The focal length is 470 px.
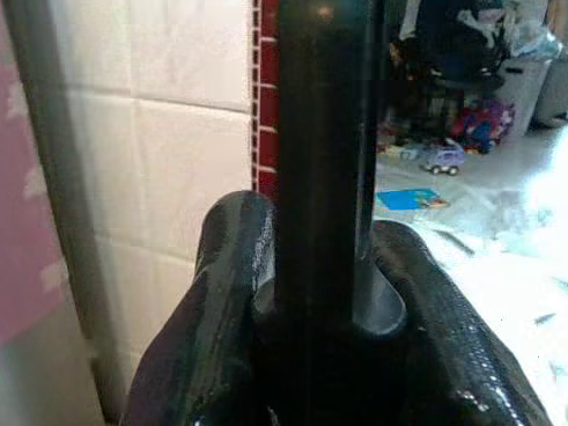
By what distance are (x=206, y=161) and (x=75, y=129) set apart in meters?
0.23

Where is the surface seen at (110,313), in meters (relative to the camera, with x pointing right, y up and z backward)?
(-0.312, -0.180, -0.841)

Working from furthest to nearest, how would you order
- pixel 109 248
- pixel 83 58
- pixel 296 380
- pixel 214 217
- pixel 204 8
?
1. pixel 109 248
2. pixel 83 58
3. pixel 204 8
4. pixel 214 217
5. pixel 296 380

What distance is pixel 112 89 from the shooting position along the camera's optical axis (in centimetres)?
63.3

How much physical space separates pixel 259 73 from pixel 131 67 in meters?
0.19

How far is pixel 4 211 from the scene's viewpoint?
0.56 metres

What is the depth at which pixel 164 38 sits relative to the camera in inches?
22.33

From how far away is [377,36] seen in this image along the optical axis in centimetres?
6.2

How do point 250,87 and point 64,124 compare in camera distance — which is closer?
point 250,87

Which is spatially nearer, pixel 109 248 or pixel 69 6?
pixel 69 6

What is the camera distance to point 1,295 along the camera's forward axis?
1.892 ft

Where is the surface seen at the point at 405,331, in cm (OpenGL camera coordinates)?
(1.6, -1.6, -6.1)

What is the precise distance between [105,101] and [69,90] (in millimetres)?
64

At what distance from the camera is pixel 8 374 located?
0.61m

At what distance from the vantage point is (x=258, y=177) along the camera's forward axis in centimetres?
58.2

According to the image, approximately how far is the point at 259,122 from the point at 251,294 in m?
0.50

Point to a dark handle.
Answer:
(325,124)

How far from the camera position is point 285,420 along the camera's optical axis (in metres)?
0.06
